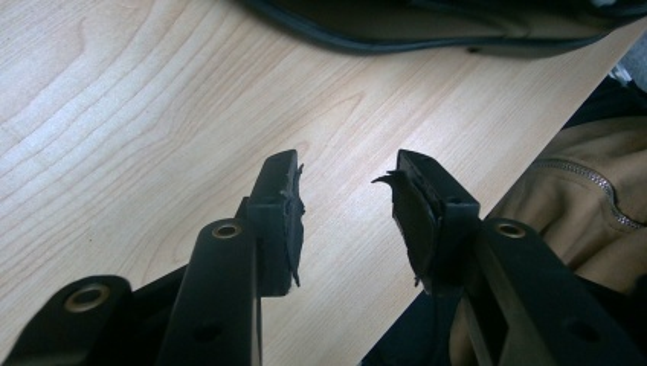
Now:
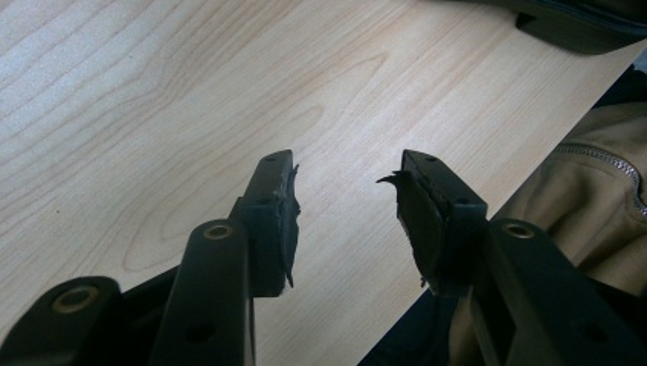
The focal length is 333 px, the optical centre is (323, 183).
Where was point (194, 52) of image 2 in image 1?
[198, 104]
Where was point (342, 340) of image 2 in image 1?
[336, 349]
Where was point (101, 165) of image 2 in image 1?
[124, 200]
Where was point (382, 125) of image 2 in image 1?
[362, 155]
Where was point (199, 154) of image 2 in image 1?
[204, 188]
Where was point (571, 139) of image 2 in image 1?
[551, 155]
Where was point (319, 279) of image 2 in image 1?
[312, 293]
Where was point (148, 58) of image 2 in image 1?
[161, 111]
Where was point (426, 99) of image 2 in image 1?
[401, 130]
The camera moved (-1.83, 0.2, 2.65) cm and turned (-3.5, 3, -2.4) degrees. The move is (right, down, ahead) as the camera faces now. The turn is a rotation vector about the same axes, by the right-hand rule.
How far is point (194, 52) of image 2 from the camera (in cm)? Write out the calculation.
Match in image 1: (198, 104)
Lens distortion: small
Corrected for the turn = (198, 104) rotated by (3.5, -3, 2.4) degrees = (179, 74)
Shift in y = 74 − 52 = 22 px
Pixels from centre = 74 − 183 = -109 px
Depth = (focal length × move down − pixels from centre × move ahead) / shift = (333 × 0.2 − (-109) × 2.65) / 22 = (66.6 − (-288.85)) / 22 = 355.45 / 22 = 16.2 cm
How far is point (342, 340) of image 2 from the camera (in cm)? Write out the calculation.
Match in image 1: (336, 349)
Lens distortion: small
Corrected for the turn = (336, 349) rotated by (3.5, -3, 2.4) degrees = (312, 324)
Shift in x = 312 − 342 = -30 px
Pixels from centre = 312 − 323 = -11 px
Depth = (focal length × move right − pixels from centre × move ahead) / shift = (333 × (-1.83) − (-11) × 2.65) / (-30) = (-609.39 − (-29.15)) / (-30) = -580.24 / (-30) = 19.3 cm
